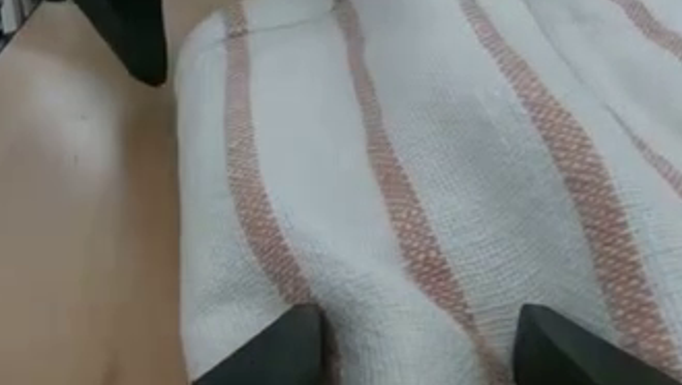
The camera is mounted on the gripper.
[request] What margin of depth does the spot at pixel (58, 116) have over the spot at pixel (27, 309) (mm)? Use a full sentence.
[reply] Subtracting the depth of the spot at pixel (27, 309) from that of the spot at pixel (58, 116) gives 68 mm.
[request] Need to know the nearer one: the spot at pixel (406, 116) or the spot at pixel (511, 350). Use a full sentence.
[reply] Looking at the spot at pixel (406, 116) and the spot at pixel (511, 350), what sits nearer the lens is the spot at pixel (511, 350).
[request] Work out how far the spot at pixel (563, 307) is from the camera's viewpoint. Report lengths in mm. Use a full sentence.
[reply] From where the picture was taken, the spot at pixel (563, 307) is about 109 mm away.
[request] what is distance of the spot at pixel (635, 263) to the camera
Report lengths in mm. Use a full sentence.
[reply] The distance from the camera to the spot at pixel (635, 263) is 105 mm.
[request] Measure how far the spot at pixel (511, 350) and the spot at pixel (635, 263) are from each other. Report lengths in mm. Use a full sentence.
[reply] distance from the spot at pixel (511, 350) to the spot at pixel (635, 263) is roughly 24 mm
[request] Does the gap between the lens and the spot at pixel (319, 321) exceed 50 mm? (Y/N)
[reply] Y
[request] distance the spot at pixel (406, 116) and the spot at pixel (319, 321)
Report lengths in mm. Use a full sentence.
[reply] Taking depth into account, the spot at pixel (406, 116) and the spot at pixel (319, 321) are 68 mm apart.
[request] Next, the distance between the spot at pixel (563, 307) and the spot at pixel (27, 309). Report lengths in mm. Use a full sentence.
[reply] Between the spot at pixel (563, 307) and the spot at pixel (27, 309), the distance is 110 mm.
